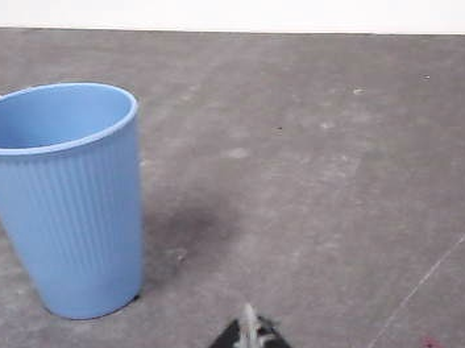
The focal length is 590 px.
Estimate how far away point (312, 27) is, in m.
0.733
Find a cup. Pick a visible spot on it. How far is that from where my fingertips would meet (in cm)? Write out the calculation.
Where the fingertips would meet: pixel (249, 334), depth ≈ 13.4 cm
Cup: pixel (62, 161), depth ≈ 25.8 cm
Ahead = object depth − fingertip depth = 25.8 − 13.4 = 12.4 cm
Right of the fingertips ≈ -8.1 cm
Down from the fingertips ≈ -5.1 cm
Distance = √(ahead² + right² + down²) = √(12.4² + (-8.1)² + (-5.1)²) = 15.7 cm
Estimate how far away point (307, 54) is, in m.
0.670
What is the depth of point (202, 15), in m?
0.762
